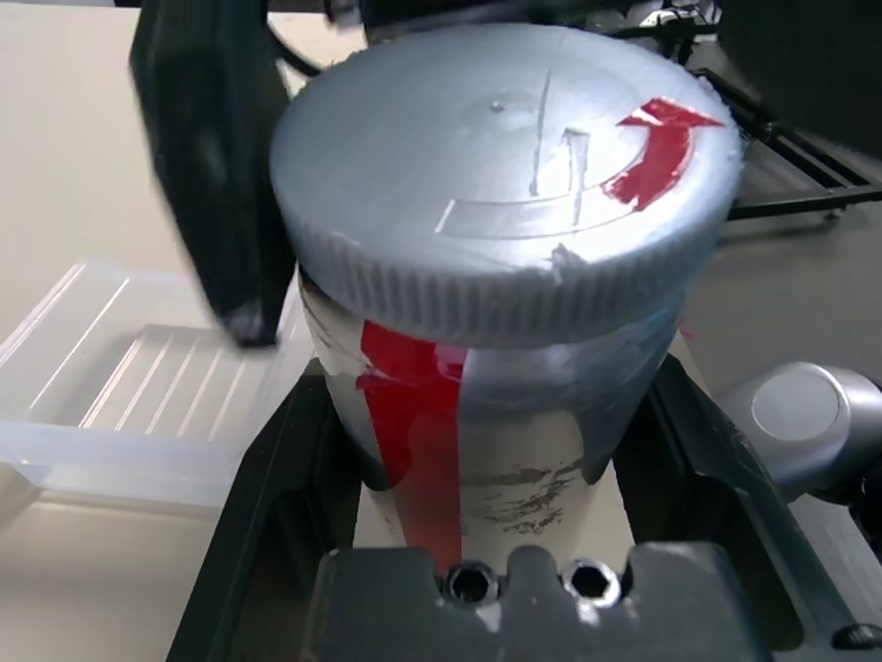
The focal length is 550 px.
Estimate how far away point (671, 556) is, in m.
0.065
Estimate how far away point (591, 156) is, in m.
0.062
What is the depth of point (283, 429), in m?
0.094
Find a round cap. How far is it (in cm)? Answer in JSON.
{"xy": [488, 185], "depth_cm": 6.0}
